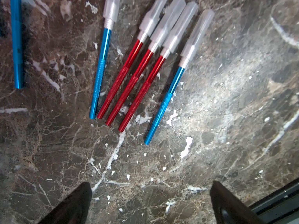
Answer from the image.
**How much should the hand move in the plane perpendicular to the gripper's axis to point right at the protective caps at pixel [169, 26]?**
right by 0.018m, then up by 0.101m

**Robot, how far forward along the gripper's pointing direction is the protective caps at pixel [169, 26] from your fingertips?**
0.083m

